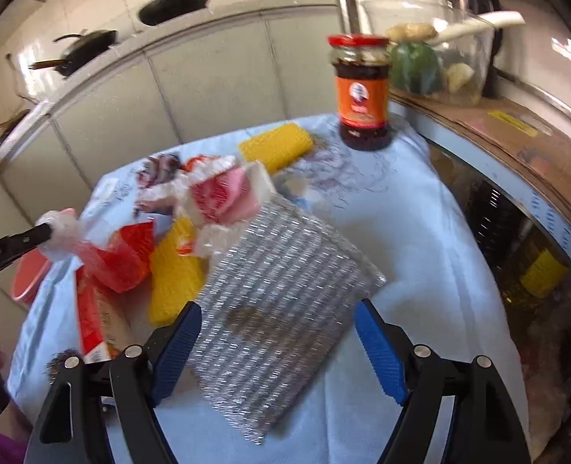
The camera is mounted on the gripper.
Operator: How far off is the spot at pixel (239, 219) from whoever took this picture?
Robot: 8.0 in
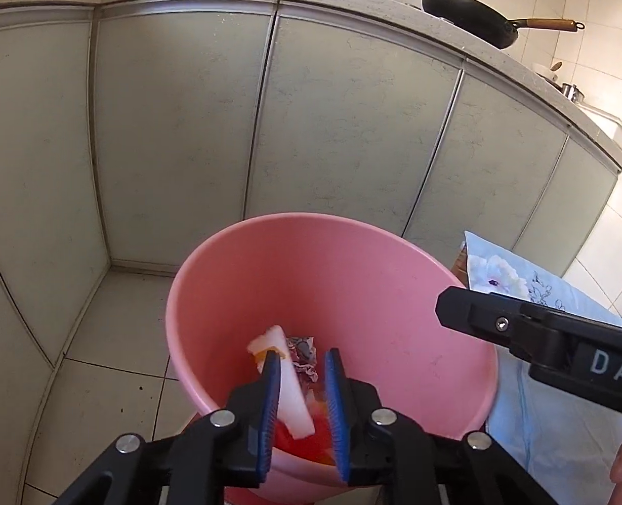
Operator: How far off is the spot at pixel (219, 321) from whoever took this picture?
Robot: 9.5 in
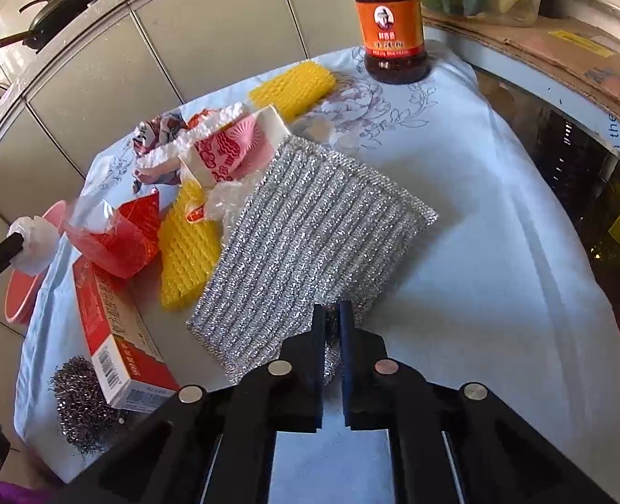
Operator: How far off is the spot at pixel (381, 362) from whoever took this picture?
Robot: 3.1 in
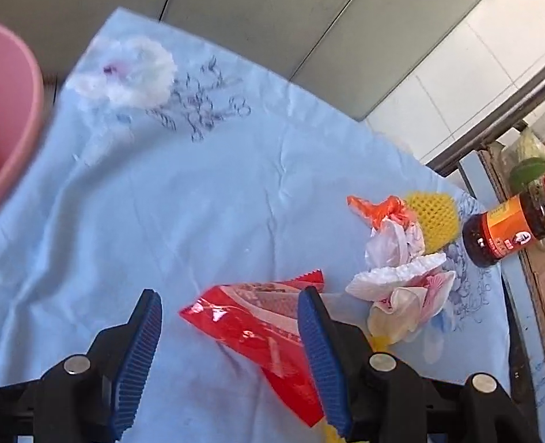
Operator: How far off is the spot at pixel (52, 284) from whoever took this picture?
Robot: 6.1 in
